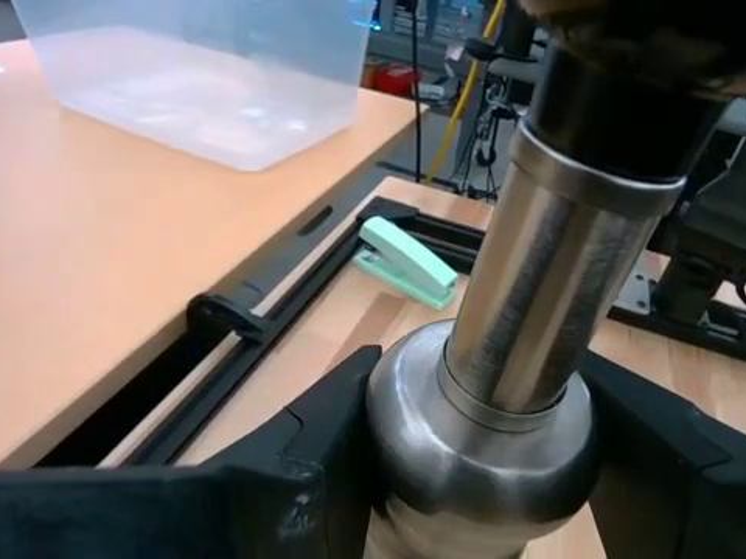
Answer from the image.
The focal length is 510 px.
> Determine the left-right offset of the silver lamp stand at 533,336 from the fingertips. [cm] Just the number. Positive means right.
0.3
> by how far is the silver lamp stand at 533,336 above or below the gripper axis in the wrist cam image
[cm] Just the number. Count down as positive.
-2.5
